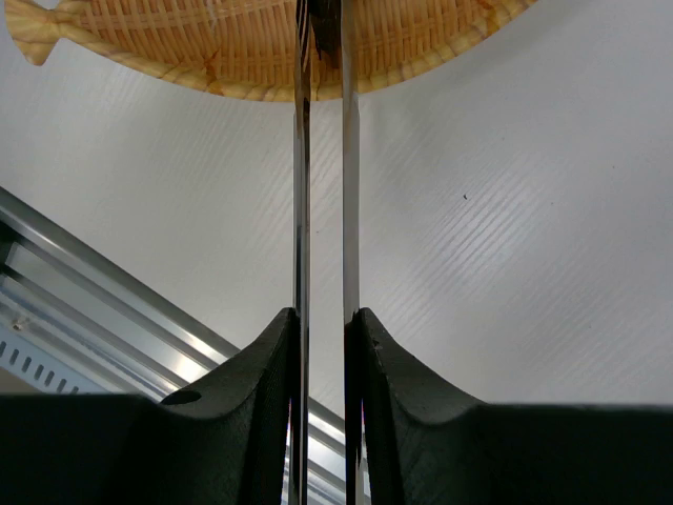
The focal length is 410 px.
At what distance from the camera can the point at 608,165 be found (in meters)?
0.223

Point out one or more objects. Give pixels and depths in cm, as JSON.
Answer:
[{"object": "orange woven leaf-shaped tray", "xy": [210, 52], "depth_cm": 21.1}]

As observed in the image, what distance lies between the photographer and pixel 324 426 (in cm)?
30.5

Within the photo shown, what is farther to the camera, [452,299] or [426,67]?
[452,299]

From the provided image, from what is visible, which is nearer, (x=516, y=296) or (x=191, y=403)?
(x=191, y=403)

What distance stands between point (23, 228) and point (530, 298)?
0.340m

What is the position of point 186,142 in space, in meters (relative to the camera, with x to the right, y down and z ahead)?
(-0.090, -0.068, 0.247)

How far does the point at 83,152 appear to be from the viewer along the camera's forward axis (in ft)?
0.846

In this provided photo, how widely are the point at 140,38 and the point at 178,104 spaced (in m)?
0.046

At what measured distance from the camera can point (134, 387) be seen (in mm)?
313

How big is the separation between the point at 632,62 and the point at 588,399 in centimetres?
20.5

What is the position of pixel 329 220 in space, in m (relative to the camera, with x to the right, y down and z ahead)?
(-0.004, -0.022, 0.252)

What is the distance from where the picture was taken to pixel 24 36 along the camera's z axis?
187mm

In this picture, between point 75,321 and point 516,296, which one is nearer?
point 516,296

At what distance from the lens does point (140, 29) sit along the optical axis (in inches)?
7.76

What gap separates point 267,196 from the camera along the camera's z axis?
252 mm

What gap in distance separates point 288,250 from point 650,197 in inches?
8.26

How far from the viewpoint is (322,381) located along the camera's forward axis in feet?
0.959
